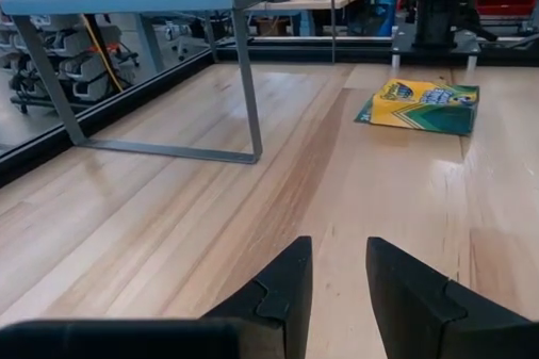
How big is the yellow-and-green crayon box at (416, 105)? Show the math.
Actual span ≈ 9.9 cm
Edges: (370, 101), (475, 111)
Span in pixels = √((475 − 370)² + (111 − 101)²) = 105 px
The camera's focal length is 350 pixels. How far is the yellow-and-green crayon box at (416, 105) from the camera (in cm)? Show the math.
Distance = focal length × actual span ÷ span in pixels = 350 × 9.9 ÷ 105 = 33.0 cm
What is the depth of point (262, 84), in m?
0.493
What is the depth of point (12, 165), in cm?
31.4
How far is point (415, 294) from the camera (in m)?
0.068
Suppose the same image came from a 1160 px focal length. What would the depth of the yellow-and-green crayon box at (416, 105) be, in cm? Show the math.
Distance = focal length × actual span ÷ span in pixels = 1160 × 9.9 ÷ 105 = 109.4 cm
